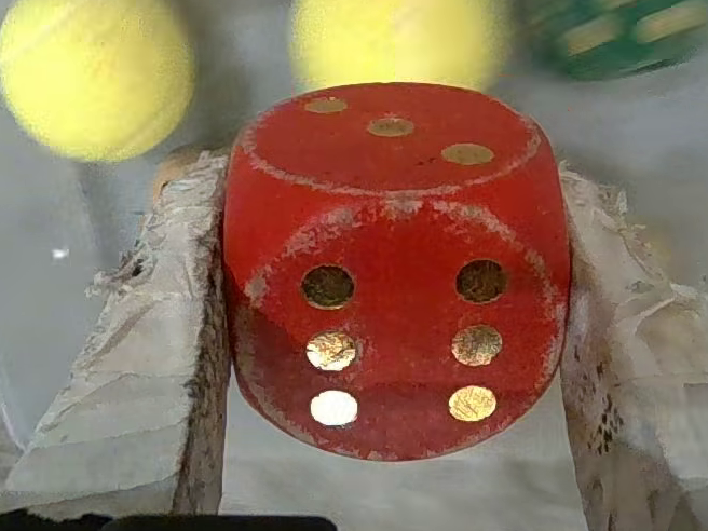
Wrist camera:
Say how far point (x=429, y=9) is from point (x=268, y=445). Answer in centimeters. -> 22.0 centimeters
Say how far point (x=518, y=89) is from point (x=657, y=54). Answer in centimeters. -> 6.1 centimeters
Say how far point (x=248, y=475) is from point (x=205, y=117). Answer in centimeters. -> 17.8 centimeters
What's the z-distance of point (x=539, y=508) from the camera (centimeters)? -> 33.4 centimeters
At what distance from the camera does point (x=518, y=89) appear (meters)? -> 0.261 meters
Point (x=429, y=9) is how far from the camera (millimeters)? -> 210 millimeters
